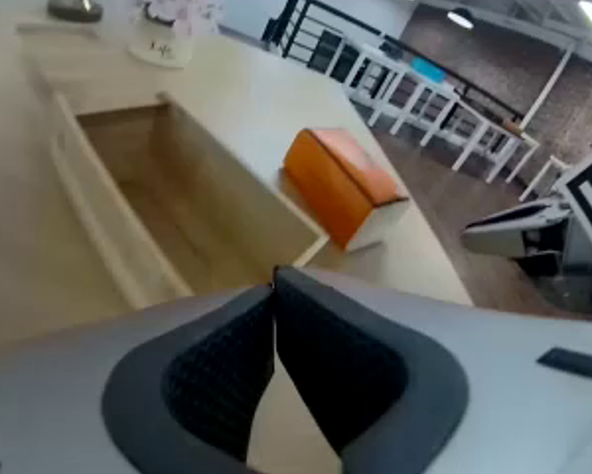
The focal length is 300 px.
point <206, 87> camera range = 48 centimetres
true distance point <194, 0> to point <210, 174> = 33 centimetres
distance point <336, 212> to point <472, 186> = 357 centimetres
